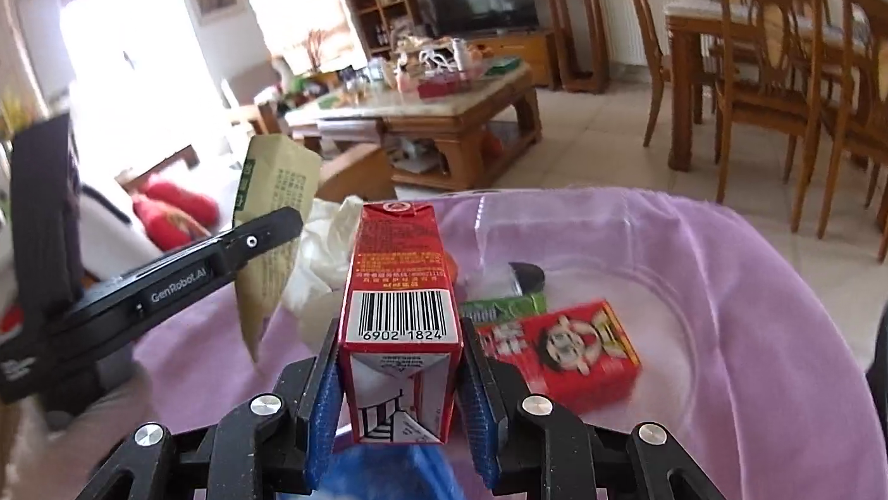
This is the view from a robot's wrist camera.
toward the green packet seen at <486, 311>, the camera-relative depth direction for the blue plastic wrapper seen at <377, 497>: farther
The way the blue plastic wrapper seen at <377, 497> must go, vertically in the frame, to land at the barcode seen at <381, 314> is up.
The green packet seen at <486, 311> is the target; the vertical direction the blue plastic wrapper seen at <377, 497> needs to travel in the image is up.
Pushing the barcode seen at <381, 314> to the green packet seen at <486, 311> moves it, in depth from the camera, farther
